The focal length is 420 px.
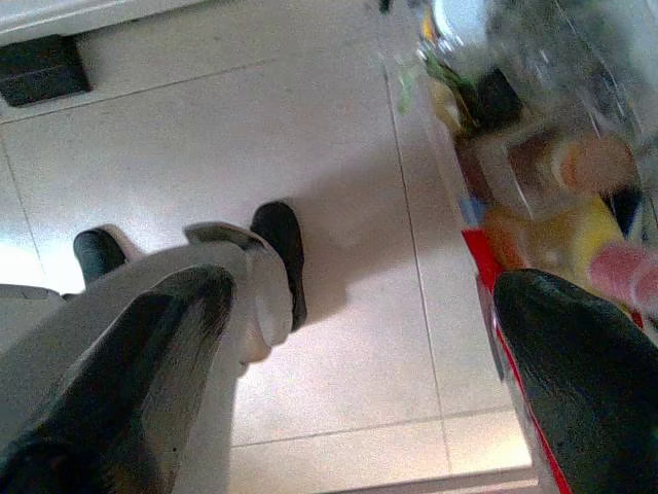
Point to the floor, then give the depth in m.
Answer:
(340, 133), 0.595 m

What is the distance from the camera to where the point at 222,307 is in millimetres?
100

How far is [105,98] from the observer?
1.940ft

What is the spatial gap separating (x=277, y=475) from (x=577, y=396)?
779 millimetres

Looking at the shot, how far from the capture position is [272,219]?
2.000 feet

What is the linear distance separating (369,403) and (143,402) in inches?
27.04

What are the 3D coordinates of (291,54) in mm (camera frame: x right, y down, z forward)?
(-51, -258, 573)

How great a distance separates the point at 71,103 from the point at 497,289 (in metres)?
0.672

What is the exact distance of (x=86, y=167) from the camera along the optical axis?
0.613 meters

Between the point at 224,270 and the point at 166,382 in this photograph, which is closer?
the point at 166,382

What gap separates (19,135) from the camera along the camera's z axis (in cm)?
60.8

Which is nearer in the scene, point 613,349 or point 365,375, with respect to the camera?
point 613,349

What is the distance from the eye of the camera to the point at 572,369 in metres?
0.072

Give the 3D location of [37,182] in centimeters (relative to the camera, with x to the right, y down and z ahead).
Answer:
(-43.7, -8.8, 62.4)

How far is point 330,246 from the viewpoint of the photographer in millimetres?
636

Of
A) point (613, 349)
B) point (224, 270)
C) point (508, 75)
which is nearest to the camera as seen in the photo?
point (613, 349)

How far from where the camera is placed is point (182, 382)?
0.074m

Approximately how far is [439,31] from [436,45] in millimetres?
11
